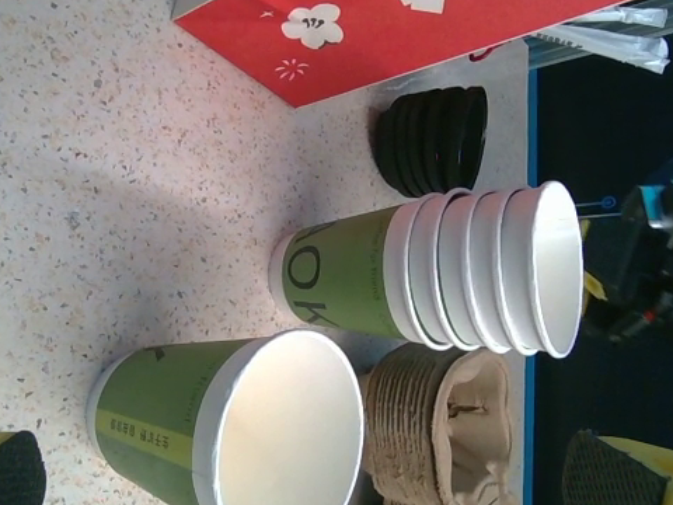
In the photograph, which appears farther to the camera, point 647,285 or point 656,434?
point 656,434

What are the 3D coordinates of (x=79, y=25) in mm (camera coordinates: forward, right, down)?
(261, -127, -112)

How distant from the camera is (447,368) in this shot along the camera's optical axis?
34.9 cm

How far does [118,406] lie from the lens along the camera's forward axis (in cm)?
22.8

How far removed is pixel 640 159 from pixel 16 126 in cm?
78.9

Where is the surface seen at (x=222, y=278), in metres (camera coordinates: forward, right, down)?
(0.326, -0.069, 0.016)

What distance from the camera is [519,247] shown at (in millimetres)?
253

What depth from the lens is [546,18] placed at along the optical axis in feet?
0.925

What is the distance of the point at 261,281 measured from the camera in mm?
353

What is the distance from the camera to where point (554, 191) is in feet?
0.913

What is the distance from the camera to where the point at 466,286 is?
26.5 cm

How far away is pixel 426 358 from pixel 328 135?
0.597 feet

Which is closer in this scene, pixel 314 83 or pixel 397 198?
pixel 314 83

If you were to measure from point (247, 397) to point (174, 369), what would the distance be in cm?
5.0

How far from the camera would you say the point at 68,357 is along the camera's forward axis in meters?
0.246

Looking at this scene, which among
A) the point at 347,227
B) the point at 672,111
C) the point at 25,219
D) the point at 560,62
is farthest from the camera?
the point at 560,62

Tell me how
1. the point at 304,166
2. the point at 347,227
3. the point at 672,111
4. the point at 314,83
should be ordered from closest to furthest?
the point at 347,227 → the point at 314,83 → the point at 304,166 → the point at 672,111

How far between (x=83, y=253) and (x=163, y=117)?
3.58 inches

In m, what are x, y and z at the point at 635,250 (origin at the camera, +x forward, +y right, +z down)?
(0.411, 0.217, -0.001)

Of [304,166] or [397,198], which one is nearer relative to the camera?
[304,166]

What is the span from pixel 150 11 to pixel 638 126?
0.723 metres

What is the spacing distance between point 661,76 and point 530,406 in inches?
19.42

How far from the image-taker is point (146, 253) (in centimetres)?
28.4
